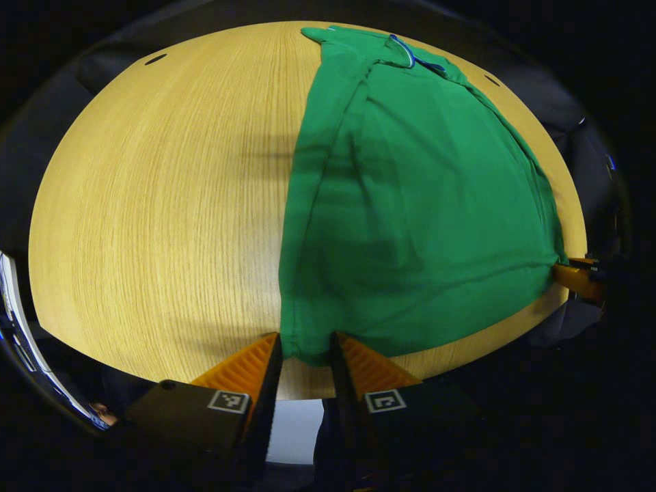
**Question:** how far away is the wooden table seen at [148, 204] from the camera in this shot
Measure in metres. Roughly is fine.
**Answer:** 0.12 metres or so.

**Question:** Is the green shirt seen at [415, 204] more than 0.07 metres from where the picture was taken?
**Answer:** Yes

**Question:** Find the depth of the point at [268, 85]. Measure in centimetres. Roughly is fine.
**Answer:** 14 centimetres, roughly.

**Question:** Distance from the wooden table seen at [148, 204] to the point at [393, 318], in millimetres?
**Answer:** approx 209 millimetres

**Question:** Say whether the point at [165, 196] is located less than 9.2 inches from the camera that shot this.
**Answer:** Yes

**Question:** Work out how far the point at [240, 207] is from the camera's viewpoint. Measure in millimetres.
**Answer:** It's 134 millimetres away.

